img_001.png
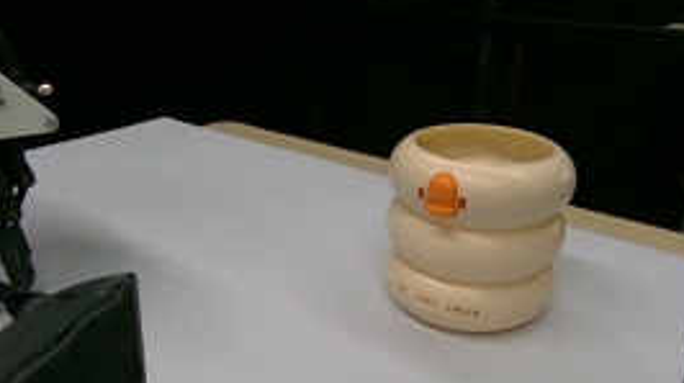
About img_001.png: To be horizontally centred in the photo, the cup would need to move left.
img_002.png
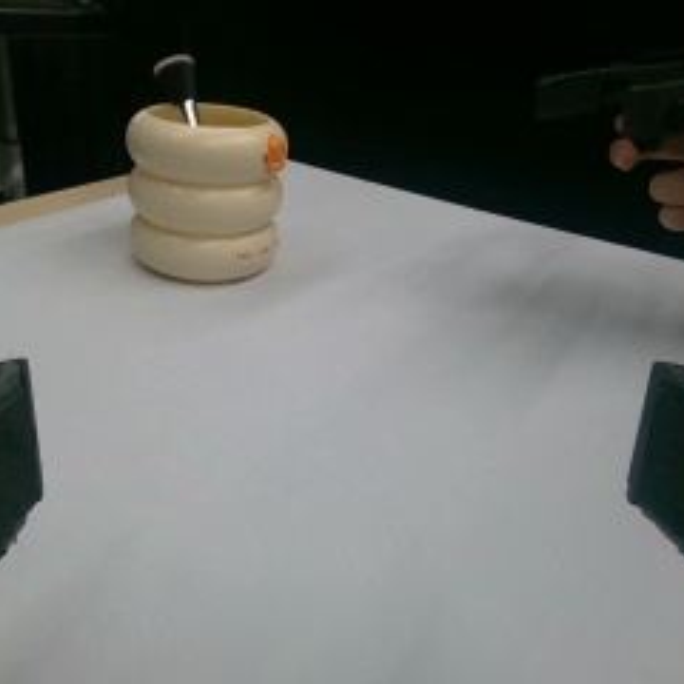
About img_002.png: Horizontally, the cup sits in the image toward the left.
